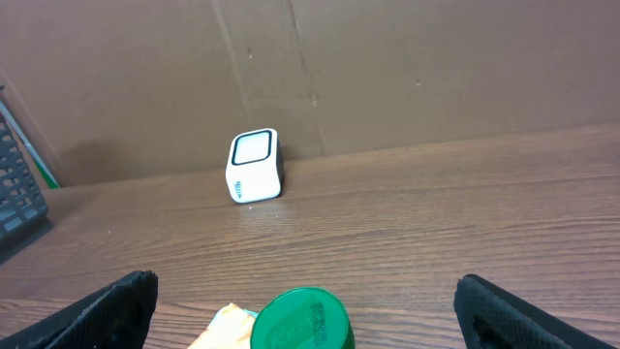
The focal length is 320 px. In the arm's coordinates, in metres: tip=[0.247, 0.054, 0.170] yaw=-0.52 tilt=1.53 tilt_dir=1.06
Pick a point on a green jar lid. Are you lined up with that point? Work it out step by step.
Green jar lid: at (302, 321)
Where the gripper would land if lowered vertically: below the picture
Error right in the picture ≈ -0.026 m
Error up in the picture ≈ 0.070 m
Picture right, in the arm's axes = (cos(yaw), sin(yaw)) = (cos(-0.52), sin(-0.52)) = (0.868, -0.497)
Picture up, in the arm's axes = (-sin(yaw), cos(yaw)) = (0.497, 0.868)
Move = error right · picture right + error up · picture up = -0.026 · (0.868, -0.497) + 0.070 · (0.497, 0.868) = (0.012, 0.074) m
Goal = tip + move = (0.247, 0.054) + (0.012, 0.074) = (0.259, 0.128) m
Length of the move = √(0.012² + 0.074²) = 0.075 m
Lined up (within 0.02 m)? 0.075 ≥ 0.02, so no
